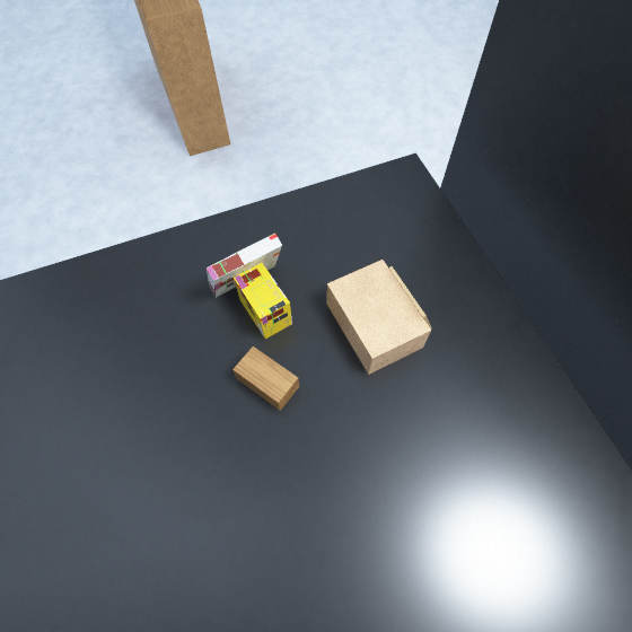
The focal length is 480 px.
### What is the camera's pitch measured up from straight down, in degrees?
28°

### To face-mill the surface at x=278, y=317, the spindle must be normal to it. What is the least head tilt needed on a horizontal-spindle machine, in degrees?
0°

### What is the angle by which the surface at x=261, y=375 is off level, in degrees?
0°

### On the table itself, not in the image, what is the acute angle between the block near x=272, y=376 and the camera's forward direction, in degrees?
52°

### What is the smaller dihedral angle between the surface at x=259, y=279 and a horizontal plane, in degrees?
0°

